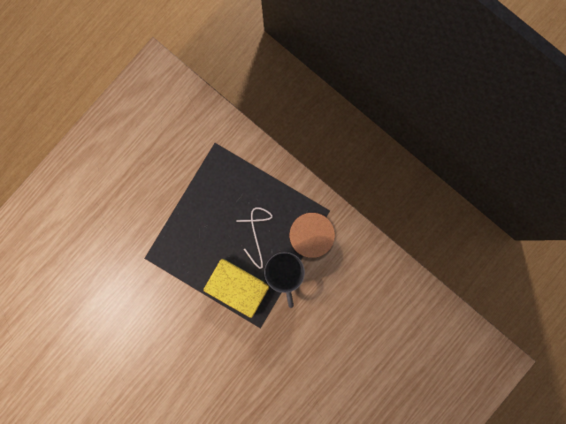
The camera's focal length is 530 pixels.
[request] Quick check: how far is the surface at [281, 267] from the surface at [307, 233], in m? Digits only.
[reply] 0.085
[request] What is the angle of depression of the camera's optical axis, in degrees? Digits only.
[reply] 87
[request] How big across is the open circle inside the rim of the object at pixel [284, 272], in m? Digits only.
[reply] 0.072
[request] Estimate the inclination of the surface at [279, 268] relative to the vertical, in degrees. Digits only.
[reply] 90
